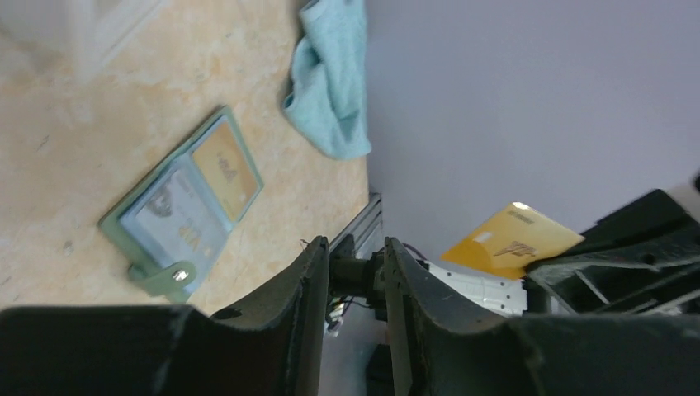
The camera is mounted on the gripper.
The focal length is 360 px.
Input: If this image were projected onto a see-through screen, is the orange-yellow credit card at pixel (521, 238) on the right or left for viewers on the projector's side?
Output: Right
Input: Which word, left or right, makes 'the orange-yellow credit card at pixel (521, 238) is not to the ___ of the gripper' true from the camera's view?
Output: Left
